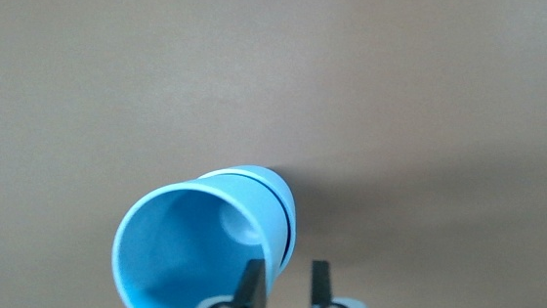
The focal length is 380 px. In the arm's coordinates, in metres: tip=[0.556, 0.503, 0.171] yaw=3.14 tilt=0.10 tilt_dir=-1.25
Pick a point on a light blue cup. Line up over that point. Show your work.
Light blue cup: at (186, 242)
Where the gripper would land: (307, 208)
Gap right in the picture ≈ -0.076 m
Gap up in the picture ≈ -0.005 m
Picture right, in the arm's axes = (cos(yaw), sin(yaw)) = (cos(3.14), sin(3.14)) = (-1.000, 0.002)
Picture up, in the arm's axes = (-sin(yaw), cos(yaw)) = (-0.002, -1.000)
Move = gap right * picture right + gap up * picture up = -0.076 * (-1.000, 0.002) + (-0.005) * (-0.002, -1.000) = (0.076, 0.005) m
New position = tip + move = (0.556, 0.503) + (0.076, 0.005) = (0.632, 0.508) m
Distance to move = sqrt(0.076^2 + 0.005^2) = 0.076 m
Lined up before moving (within 0.02 m)? 0.076 >= 0.02, so no
